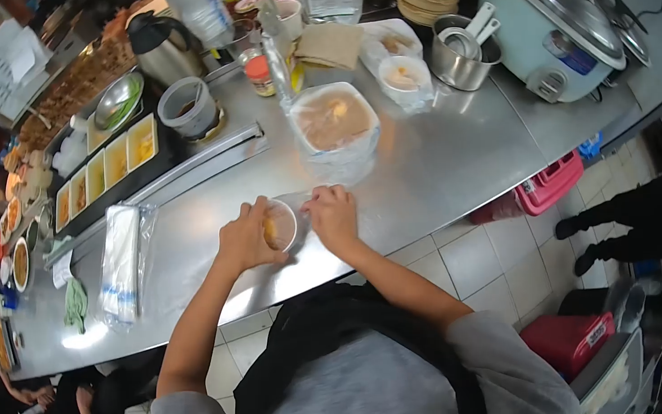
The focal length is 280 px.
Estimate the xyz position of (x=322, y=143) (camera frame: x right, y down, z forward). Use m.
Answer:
(-0.015, -0.120, 0.519)

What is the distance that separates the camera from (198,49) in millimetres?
631

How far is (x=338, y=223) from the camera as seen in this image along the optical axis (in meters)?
0.463

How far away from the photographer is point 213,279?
1.215 feet

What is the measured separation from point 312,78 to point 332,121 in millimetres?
160

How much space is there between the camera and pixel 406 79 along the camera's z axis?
527mm

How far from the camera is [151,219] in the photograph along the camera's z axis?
1.816 feet

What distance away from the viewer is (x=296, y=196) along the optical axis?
529 mm

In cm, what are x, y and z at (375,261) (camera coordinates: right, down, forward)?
(7.2, 8.8, 44.1)

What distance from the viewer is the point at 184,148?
57.9cm

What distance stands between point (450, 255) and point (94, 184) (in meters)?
1.478

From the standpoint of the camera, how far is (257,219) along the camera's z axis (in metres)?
0.461

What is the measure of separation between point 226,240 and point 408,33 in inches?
24.83

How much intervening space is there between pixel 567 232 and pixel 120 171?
2390 millimetres

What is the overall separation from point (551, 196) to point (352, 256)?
0.900 m

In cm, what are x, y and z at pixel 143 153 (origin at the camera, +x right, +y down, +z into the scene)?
(-47.3, -14.3, 57.4)

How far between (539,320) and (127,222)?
209.0 centimetres

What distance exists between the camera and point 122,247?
0.533 metres
